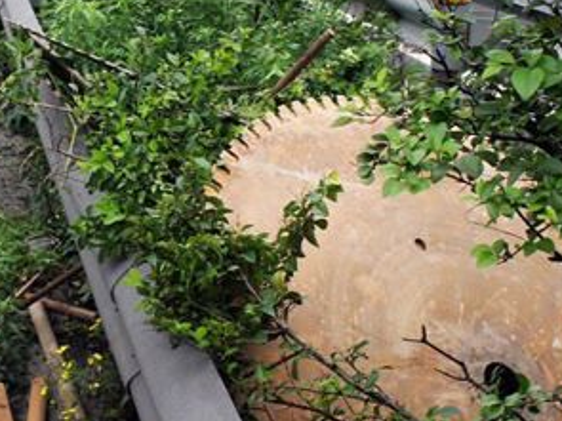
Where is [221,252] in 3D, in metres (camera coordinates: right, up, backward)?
(-0.15, -0.11, -2.68)

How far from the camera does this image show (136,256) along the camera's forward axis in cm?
298

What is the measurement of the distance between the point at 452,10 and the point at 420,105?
3.08ft

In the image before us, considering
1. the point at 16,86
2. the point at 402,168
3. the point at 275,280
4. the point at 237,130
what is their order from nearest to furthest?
the point at 402,168 → the point at 275,280 → the point at 237,130 → the point at 16,86

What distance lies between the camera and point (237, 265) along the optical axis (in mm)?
2677

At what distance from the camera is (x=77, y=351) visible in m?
3.86

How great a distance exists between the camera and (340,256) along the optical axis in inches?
117

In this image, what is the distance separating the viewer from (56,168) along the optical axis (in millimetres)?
3910

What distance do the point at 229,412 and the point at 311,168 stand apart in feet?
3.87

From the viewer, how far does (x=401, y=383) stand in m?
2.74

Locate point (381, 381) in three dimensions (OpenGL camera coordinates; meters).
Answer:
(0.25, -0.43, -2.73)

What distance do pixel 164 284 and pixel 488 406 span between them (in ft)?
3.13

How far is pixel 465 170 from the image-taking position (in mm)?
1917

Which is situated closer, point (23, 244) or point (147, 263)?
point (147, 263)

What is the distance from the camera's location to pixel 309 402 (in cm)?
261

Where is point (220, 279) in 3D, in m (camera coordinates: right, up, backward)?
(-0.16, -0.17, -2.69)

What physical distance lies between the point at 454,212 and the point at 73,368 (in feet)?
4.76

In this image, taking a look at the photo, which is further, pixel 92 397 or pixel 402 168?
pixel 92 397

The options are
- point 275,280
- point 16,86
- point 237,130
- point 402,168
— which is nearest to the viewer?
point 402,168

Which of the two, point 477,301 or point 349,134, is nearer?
point 477,301

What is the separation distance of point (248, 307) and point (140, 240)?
17.2 inches

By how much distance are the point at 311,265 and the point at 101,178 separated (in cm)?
71

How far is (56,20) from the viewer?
5.22m
